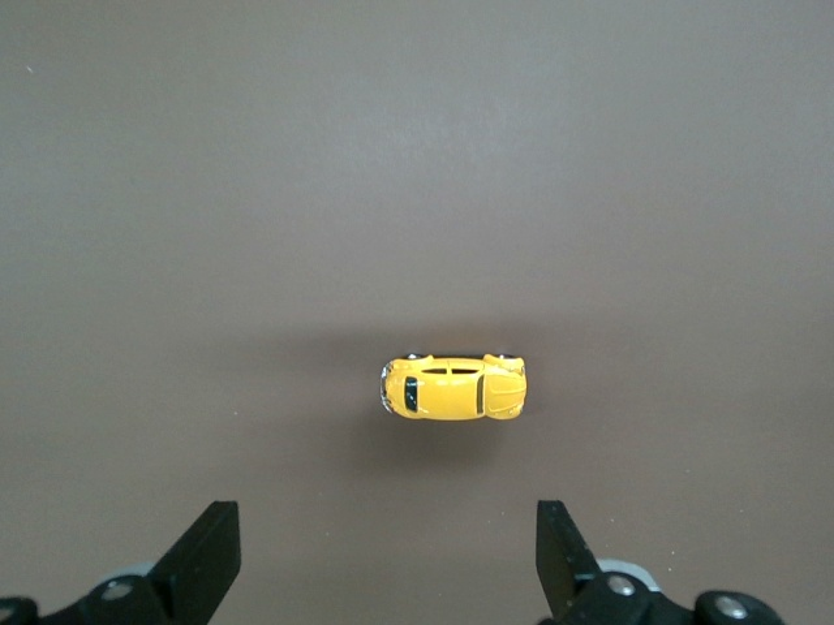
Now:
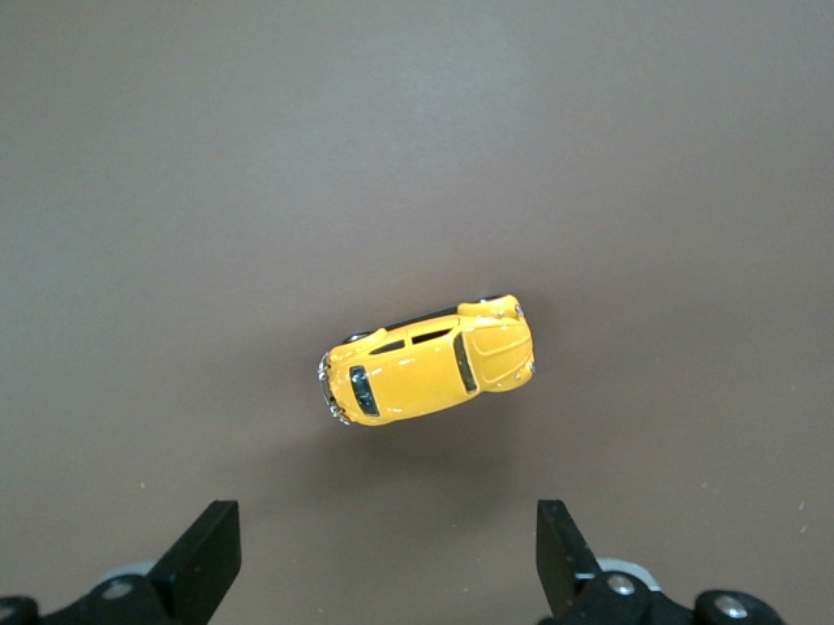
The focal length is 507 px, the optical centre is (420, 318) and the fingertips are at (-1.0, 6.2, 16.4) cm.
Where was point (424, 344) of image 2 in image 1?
[459, 376]
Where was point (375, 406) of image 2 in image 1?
[416, 406]
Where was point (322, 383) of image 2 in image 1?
[381, 380]
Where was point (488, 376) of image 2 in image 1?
[492, 407]
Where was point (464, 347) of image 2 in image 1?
[483, 384]
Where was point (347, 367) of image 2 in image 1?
[404, 375]
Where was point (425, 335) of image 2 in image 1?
[461, 369]
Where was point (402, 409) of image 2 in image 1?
[429, 411]
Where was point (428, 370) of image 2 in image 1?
[456, 392]
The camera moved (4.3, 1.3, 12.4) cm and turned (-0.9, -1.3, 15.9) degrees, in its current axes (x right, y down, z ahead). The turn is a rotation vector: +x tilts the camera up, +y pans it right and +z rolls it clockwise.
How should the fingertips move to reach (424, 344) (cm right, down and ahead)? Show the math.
Match in image 1: (459, 376)
Lens distortion: small
Corrected for the turn = (459, 376) rotated by (0.9, 1.3, -15.9) degrees = (484, 354)
Parallax in x = 484 - 424 = 60 px
Pixels from centre = 484 - 420 = 64 px
Depth = (focal length * move right - pixels from centre * move ahead) / parallax = (507 * 4.3 - 64 * 12.4) / 60 = (2180.1 - 793.6) / 60 = 1386.5 / 60 = 23.1 cm
Right of the camera = (x - centre x) * depth / focal length = (424 - 420) * 23.1 / 507 = 0.2 cm
Down from the camera = (y - centre y) * depth / focal length = (344 - 318) * 23.1 / 507 = 1.2 cm
From the fingertips = (right, down, depth) - fingertips = (0.2, 1.2, 23.1) - (-1.0, 6.2, 16.4) = (1.2, -5.0, 6.7) cm
Would closing now pinch that exact spot? no
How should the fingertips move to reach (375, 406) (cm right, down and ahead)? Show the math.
Match in image 1: (416, 406)
Lens distortion: small
Corrected for the turn = (416, 406) rotated by (0.9, 1.3, -15.9) degrees = (450, 394)
Parallax in x = 450 - 375 = 75 px
Pixels from centre = 450 - 420 = 30 px
Depth = (focal length * move right - pixels from centre * move ahead) / parallax = (507 * 4.3 - 30 * 12.4) / 75 = (2180.1 - 372) / 75 = 1808.1 / 75 = 24.1 cm
Right of the camera = (x - centre x) * depth / focal length = (375 - 420) * 24.1 / 507 = -2.1 cm
Down from the camera = (y - centre y) * depth / focal length = (406 - 318) * 24.1 / 507 = 4.2 cm
From the fingertips = (right, down, depth) - fingertips = (-2.1, 4.2, 24.1) - (-1.0, 6.2, 16.4) = (-1.1, -2.0, 7.7) cm
Would closing now pinch that exact spot? no
